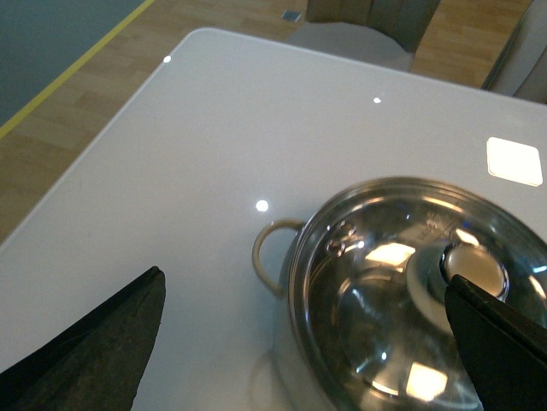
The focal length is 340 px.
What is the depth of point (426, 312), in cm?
22.6
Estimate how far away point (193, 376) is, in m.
0.354
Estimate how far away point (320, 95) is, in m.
0.628
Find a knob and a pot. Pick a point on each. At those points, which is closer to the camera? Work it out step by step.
Knob: at (474, 270), depth ≈ 21.7 cm
Pot: at (294, 343), depth ≈ 25.5 cm
Comparison: 21.7 < 25.5
Answer: knob
